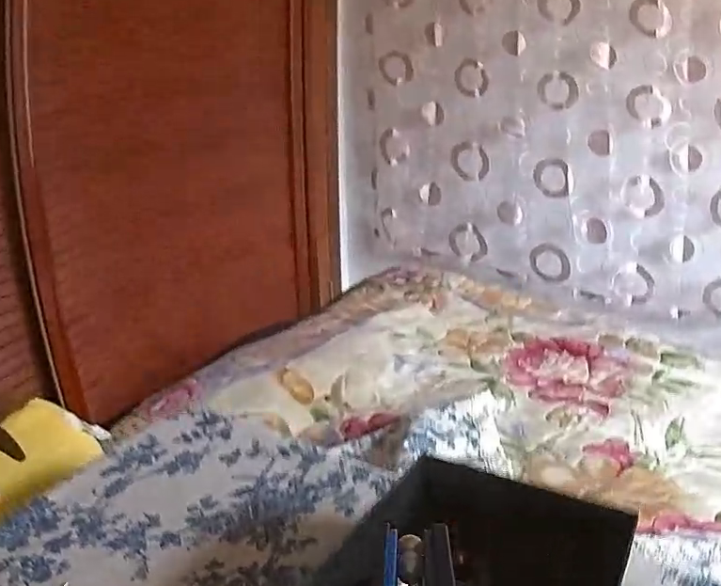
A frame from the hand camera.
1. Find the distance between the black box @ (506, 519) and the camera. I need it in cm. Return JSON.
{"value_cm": 29.0}
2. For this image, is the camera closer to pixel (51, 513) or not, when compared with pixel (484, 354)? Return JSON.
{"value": true}
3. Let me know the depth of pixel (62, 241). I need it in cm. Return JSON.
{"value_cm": 87.7}
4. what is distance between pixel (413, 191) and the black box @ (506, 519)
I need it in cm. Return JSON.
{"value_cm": 208.6}
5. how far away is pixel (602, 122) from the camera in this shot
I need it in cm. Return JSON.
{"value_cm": 183.9}
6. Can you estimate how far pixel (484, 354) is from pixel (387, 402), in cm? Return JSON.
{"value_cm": 29.4}
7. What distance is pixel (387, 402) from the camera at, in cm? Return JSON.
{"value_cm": 102.5}
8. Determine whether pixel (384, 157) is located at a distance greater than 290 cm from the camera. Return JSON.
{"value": false}
